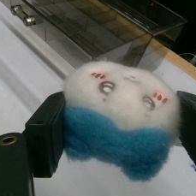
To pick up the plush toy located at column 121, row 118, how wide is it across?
5.5 centimeters
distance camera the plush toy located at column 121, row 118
7.6 centimeters
